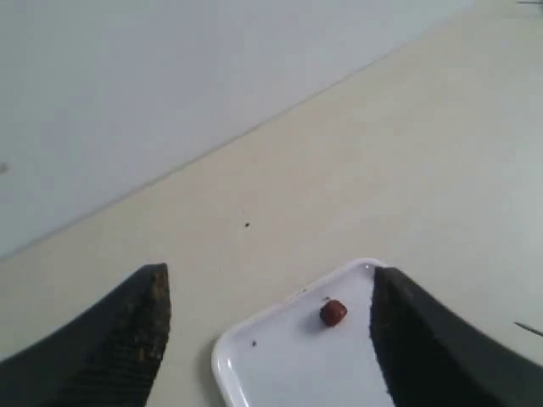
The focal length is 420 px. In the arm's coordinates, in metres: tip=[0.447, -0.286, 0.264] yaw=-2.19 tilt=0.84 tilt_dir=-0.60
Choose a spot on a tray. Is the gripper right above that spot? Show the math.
Tray: at (288, 373)
Where the gripper would land: (279, 369)
Error right in the image: about 0.008 m
Error up in the image: about -0.004 m
Image right, in the arm's axes = (cos(yaw), sin(yaw)) = (cos(-2.19), sin(-2.19)) = (-0.580, -0.814)
Image up, in the arm's axes = (-sin(yaw), cos(yaw)) = (0.814, -0.580)
Move = error right * image right + error up * image up = 0.008 * (-0.580, -0.814) + (-0.004) * (0.814, -0.580) = (-0.008, -0.004) m
New position = tip + move = (0.447, -0.286) + (-0.008, -0.004) = (0.439, -0.290) m
Distance to move = sqrt((-0.008)^2 + (-0.004)^2) = 0.009 m
Lined up (within 0.02 m)? 0.009 < 0.02, so yes
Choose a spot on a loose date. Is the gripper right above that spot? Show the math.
Loose date: at (333, 313)
Where the gripper would land: (279, 369)
Error right in the image: about 0.048 m
Error up in the image: about 0.044 m
Image right, in the arm's axes = (cos(yaw), sin(yaw)) = (cos(-2.19), sin(-2.19)) = (-0.580, -0.814)
Image up, in the arm's axes = (-sin(yaw), cos(yaw)) = (0.814, -0.580)
Move = error right * image right + error up * image up = 0.048 * (-0.580, -0.814) + 0.044 * (0.814, -0.580) = (0.008, -0.065) m
New position = tip + move = (0.447, -0.286) + (0.008, -0.065) = (0.455, -0.351) m
Distance to move = sqrt(0.008^2 + (-0.065)^2) = 0.065 m
Lined up (within 0.02 m)? 0.065 >= 0.02, so no
